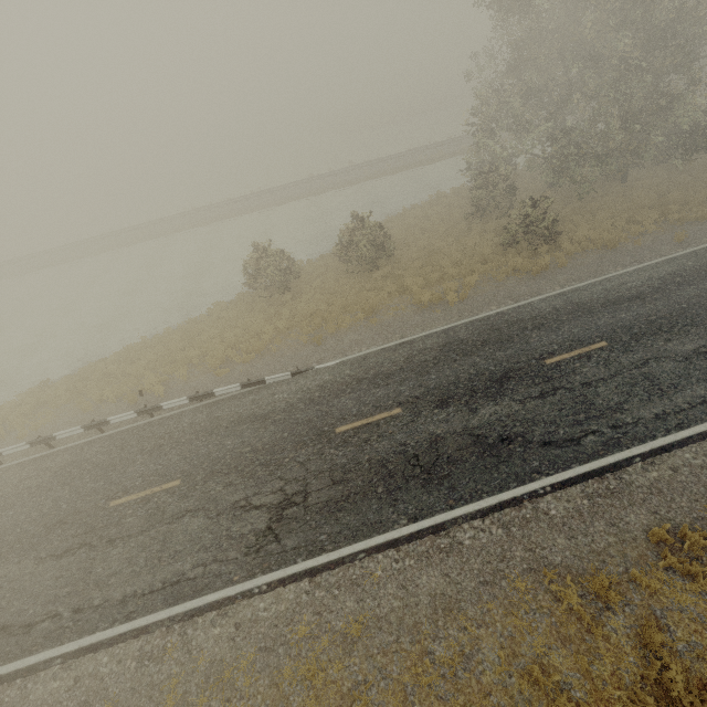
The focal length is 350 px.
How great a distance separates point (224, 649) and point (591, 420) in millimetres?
10845

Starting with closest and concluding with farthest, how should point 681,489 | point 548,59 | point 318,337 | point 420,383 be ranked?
point 681,489
point 420,383
point 318,337
point 548,59

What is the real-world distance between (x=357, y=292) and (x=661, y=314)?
12.4m

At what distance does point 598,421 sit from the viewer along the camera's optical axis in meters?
9.92

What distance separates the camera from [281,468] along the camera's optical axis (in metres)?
10.8

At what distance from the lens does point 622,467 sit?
8.98 metres

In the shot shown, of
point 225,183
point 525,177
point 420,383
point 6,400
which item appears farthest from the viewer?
point 225,183

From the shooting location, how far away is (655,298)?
1326 cm

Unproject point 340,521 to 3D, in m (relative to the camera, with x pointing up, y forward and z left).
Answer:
(-4.40, 9.23, 0.33)

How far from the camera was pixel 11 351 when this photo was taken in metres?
23.4

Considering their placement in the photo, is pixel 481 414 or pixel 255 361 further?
pixel 255 361

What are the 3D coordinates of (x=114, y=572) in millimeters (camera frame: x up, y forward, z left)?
(-5830, 9398, 6359)

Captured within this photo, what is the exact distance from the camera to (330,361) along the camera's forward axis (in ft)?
47.7

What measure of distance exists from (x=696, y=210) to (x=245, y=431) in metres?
23.8

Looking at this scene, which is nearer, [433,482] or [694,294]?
[433,482]

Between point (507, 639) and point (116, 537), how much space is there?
1035 cm

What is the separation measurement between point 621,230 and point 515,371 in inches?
500

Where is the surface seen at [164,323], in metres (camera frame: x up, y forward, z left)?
(1.85, 21.56, 11.56)

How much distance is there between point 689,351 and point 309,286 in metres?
16.9

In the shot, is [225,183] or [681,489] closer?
[681,489]

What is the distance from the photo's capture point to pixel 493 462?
9.63 m

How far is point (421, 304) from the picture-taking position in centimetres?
1670
